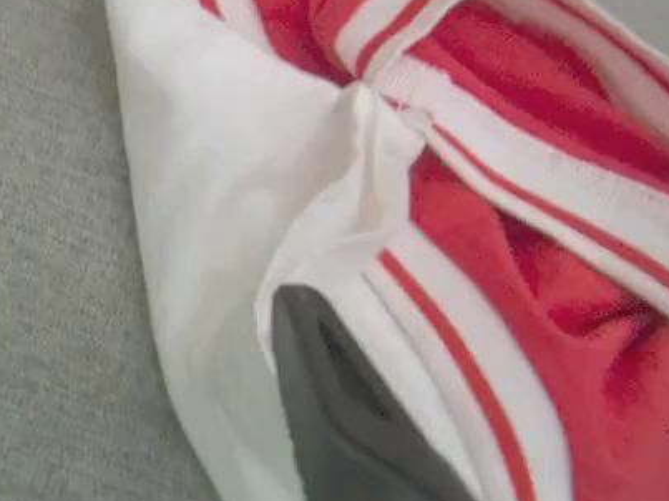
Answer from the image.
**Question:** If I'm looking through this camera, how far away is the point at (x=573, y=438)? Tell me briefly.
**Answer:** Its depth is about 16.5 centimeters.

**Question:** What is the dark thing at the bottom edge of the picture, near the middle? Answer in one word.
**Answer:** gripper

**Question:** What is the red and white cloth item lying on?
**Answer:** a grey fabric-like surface

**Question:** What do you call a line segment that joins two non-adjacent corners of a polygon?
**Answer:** a diagonal

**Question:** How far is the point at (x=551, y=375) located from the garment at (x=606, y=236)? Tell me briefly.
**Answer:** roughly 4.0 centimeters

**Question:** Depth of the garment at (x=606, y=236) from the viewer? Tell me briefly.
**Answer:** Approximately 19.2 centimeters.

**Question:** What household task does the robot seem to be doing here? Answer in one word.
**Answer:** folding

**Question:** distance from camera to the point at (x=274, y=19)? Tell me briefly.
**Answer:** Looks like 18.3 centimeters.

